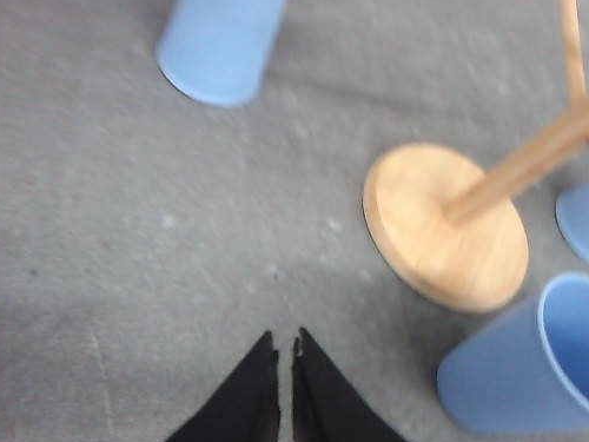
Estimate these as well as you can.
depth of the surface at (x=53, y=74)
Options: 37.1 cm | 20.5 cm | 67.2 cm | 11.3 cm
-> 37.1 cm
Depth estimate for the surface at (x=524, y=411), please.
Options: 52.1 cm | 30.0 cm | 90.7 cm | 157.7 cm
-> 30.0 cm
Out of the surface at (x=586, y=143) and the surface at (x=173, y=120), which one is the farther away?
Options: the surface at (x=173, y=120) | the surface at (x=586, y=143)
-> the surface at (x=173, y=120)
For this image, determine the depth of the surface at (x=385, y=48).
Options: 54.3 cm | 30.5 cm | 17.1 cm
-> 54.3 cm
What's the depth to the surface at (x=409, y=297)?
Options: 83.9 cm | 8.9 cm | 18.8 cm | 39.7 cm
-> 39.7 cm
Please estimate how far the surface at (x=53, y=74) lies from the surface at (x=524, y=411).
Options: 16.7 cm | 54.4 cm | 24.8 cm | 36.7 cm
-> 36.7 cm
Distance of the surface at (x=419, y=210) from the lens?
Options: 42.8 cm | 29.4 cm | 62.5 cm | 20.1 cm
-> 42.8 cm
